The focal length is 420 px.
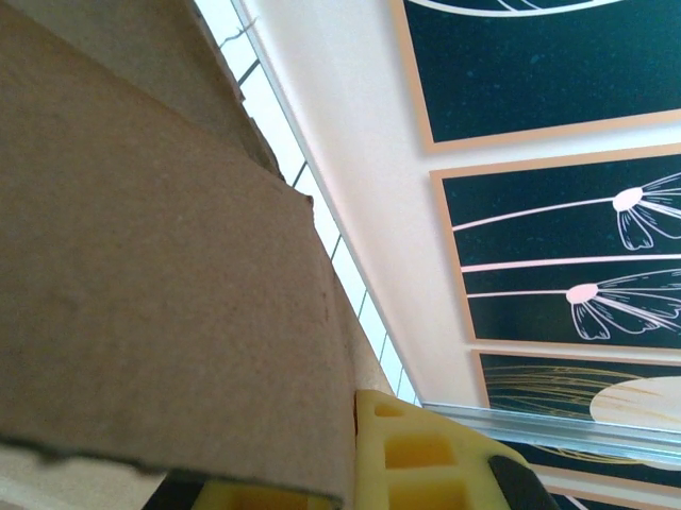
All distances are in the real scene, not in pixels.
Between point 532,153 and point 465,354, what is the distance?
0.385 meters

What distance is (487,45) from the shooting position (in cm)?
32.0

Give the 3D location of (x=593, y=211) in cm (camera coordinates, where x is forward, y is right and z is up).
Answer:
(40.9, 25.0, 4.5)

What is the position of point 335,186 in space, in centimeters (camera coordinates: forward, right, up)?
(45.4, -0.3, 7.6)

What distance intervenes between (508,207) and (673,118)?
0.149 meters

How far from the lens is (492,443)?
0.068 metres

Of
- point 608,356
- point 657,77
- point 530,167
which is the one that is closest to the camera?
point 657,77

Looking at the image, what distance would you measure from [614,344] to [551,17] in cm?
44.6

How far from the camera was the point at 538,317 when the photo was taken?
554 millimetres

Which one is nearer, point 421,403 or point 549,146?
point 549,146

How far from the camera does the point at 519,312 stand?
559 mm

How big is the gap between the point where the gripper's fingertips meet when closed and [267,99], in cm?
30.5

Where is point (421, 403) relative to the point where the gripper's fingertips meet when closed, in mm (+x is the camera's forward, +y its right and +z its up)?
(728, 162, -251)

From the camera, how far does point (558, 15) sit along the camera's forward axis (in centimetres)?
29.4

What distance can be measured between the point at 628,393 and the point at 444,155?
20.27 inches

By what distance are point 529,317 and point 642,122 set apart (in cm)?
29.4

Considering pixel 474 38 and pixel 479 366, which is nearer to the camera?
pixel 474 38

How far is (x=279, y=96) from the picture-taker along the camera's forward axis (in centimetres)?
36.0

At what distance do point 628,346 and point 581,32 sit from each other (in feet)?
1.424

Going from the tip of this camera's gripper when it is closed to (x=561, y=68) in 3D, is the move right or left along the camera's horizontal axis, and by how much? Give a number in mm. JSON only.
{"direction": "right", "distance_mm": 169}

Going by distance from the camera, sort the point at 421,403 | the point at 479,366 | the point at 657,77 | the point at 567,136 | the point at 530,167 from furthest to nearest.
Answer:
the point at 421,403, the point at 479,366, the point at 530,167, the point at 567,136, the point at 657,77

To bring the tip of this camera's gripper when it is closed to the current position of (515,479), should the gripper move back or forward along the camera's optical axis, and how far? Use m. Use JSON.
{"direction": "back", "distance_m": 0.035}

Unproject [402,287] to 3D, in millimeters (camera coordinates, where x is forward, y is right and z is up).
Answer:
(577, 88, -41)

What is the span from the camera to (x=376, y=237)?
51.1cm

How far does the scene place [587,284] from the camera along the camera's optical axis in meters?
0.485

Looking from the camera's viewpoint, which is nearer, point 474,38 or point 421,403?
point 474,38

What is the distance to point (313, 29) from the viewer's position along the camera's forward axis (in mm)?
342
